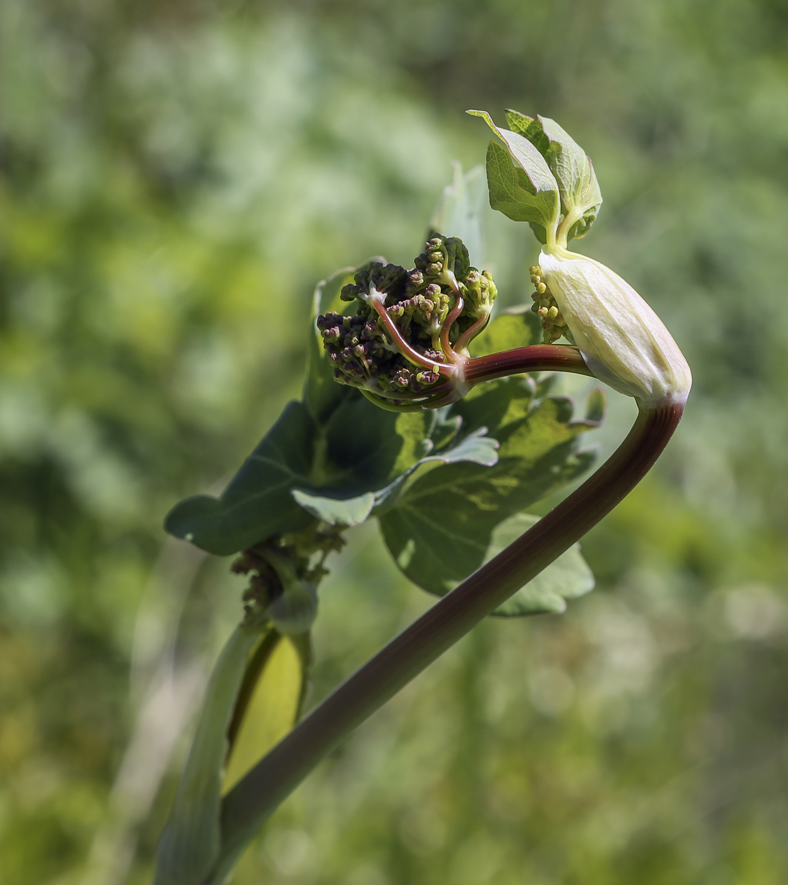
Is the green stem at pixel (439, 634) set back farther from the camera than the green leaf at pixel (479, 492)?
no
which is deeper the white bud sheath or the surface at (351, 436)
surface at (351, 436)
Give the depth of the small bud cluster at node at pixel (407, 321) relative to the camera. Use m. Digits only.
0.176
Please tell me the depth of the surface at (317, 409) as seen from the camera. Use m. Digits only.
0.222
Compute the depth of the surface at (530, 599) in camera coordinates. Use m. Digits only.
0.228
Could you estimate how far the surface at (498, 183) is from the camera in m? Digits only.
0.179
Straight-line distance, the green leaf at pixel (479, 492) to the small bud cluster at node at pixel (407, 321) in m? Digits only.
0.059
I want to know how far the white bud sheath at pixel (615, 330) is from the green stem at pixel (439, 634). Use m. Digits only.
0.052
